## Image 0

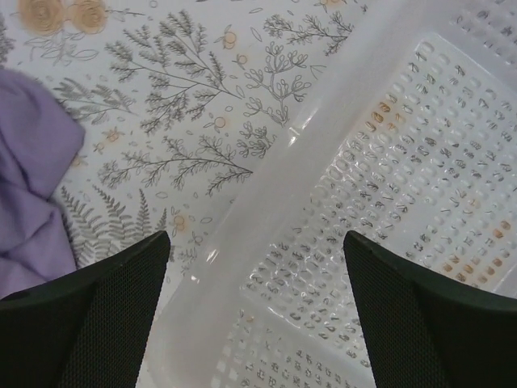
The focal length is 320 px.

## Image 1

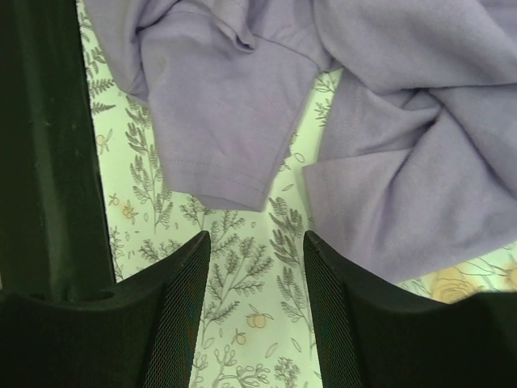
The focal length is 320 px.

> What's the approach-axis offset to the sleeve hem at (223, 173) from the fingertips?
Around 6.3 cm.
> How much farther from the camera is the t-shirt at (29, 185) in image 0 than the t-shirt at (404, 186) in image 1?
6.7 cm.
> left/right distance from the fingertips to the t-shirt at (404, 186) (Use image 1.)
Right by 9.3 cm.
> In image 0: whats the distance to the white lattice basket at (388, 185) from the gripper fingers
Around 16.7 cm.
